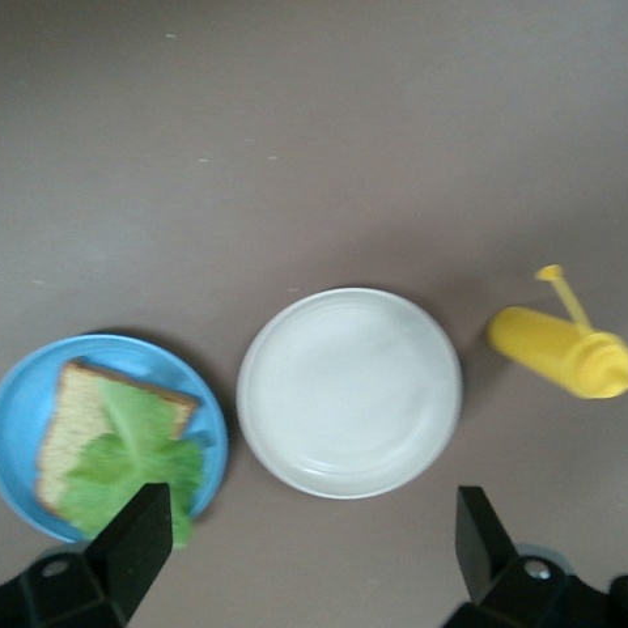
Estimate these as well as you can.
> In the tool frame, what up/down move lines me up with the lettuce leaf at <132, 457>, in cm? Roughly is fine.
Move the gripper 9 cm down.
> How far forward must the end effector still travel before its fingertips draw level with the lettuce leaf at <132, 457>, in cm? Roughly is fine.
26 cm or so.
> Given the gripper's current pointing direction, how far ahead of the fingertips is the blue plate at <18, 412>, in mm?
Around 277 mm forward.
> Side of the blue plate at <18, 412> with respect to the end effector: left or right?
Going by the photo, left.
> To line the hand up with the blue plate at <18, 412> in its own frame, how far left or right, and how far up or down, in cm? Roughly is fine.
You'd move 28 cm to the left and 6 cm down.
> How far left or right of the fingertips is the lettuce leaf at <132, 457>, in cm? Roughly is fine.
17 cm to the left or so.
